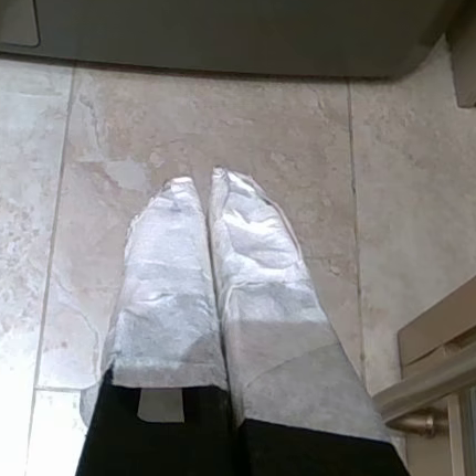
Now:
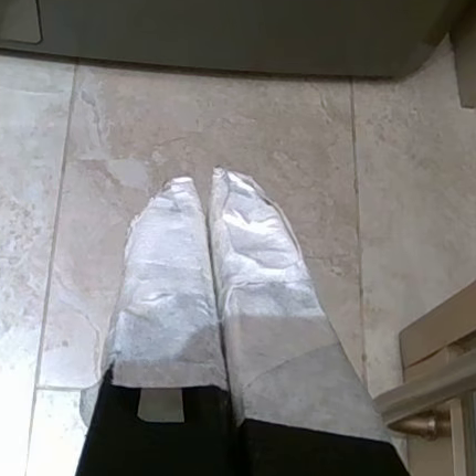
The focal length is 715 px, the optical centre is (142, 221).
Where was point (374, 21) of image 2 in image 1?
[370, 22]
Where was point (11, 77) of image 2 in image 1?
[9, 81]
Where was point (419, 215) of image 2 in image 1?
[416, 215]
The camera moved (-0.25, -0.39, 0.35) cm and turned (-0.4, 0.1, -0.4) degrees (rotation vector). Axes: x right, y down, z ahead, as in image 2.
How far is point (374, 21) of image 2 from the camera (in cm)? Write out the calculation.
In image 1: (370, 22)
Lens distortion: small
With the camera's turn undone = (370, 22) rotated by (0.4, -0.1, 0.4) degrees = (370, 18)
Parallax in x = 370 - 374 = -4 px, too small to triangulate
Depth ≈ 73.4 cm
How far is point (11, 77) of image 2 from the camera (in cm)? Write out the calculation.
In image 1: (9, 81)
Lens distortion: small
With the camera's turn undone = (9, 81) rotated by (0.4, -0.1, 0.4) degrees = (9, 75)
Parallax in x = 9 - 11 = -2 px, too small to triangulate
Depth ≈ 82.8 cm
